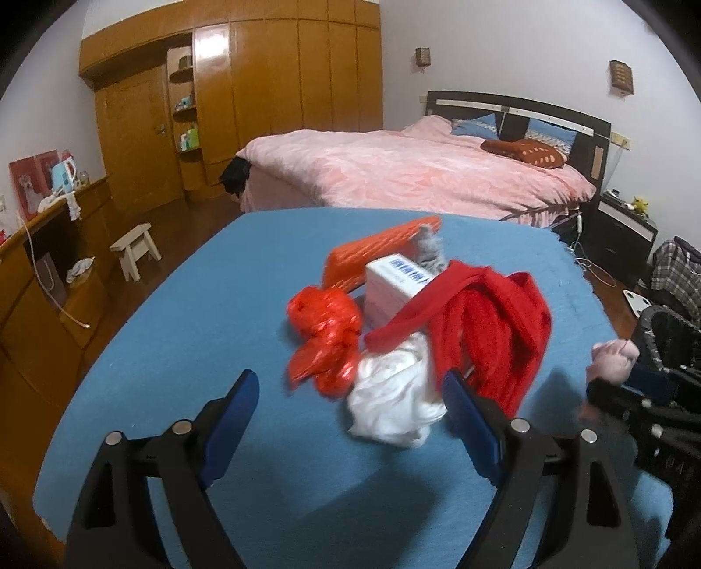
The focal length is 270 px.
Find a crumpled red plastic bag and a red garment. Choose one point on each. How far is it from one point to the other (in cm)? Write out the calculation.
Crumpled red plastic bag: pixel (327, 337), depth ≈ 17.7 cm
Red garment: pixel (486, 333), depth ≈ 13.4 cm
Offset across the image ≈ 9.1 cm
Depth offset = 17.7 − 13.4 = 4.3 cm
Total distance = √(offset across the image² + depth offset²) = √(9.1² + 4.3²) = 10.1 cm
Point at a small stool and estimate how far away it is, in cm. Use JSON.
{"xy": [136, 247], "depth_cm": 126.6}
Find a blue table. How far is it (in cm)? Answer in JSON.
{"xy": [210, 315], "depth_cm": 24.5}
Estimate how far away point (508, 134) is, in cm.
162.8
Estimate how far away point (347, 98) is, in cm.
260.9
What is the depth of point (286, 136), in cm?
147.5
